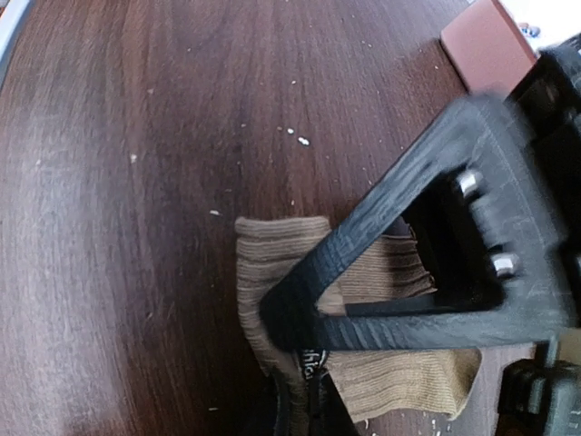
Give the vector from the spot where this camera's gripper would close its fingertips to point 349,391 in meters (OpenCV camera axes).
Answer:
(0.019, 0.012, 0.011)

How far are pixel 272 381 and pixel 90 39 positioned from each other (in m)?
0.14

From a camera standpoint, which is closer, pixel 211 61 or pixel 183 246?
pixel 183 246

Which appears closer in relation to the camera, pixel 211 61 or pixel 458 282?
pixel 458 282

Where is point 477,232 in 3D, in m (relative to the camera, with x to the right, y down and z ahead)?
(0.047, 0.004, 0.069)

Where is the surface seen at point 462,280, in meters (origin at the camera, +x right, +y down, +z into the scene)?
(0.056, 0.022, 0.091)

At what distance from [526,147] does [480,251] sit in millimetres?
29

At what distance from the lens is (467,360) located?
13.1 cm

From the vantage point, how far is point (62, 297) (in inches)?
2.72

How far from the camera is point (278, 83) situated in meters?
0.13

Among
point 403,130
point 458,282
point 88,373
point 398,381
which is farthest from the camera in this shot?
point 403,130

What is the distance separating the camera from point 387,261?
0.433 ft

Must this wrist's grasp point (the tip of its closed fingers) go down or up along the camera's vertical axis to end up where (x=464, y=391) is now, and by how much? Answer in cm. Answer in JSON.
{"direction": "down", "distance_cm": 3.7}

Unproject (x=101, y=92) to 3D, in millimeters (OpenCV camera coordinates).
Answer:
(-69, -44, 89)

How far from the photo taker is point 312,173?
0.413 ft

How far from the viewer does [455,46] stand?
9.97 inches

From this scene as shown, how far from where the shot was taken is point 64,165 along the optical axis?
0.08 meters

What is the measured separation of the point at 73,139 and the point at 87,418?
8.7cm

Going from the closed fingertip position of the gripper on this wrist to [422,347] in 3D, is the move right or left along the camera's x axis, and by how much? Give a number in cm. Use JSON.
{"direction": "right", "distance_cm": 3.1}

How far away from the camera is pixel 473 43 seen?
0.24 m

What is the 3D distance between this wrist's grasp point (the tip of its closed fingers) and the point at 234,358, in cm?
2.3

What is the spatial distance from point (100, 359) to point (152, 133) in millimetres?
75

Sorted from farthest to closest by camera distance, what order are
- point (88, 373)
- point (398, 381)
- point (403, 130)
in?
point (403, 130) → point (398, 381) → point (88, 373)

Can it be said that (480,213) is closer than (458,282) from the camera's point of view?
Yes

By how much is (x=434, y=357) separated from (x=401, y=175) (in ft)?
0.33

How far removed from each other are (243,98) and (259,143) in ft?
0.07

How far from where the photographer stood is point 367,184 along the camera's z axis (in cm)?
14.1
